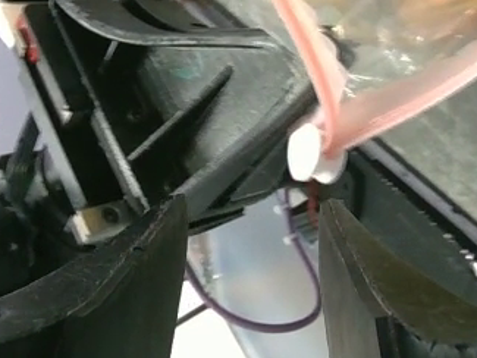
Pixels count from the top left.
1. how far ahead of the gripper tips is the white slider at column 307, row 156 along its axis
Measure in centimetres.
1.5 centimetres ahead.
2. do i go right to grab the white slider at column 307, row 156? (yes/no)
yes
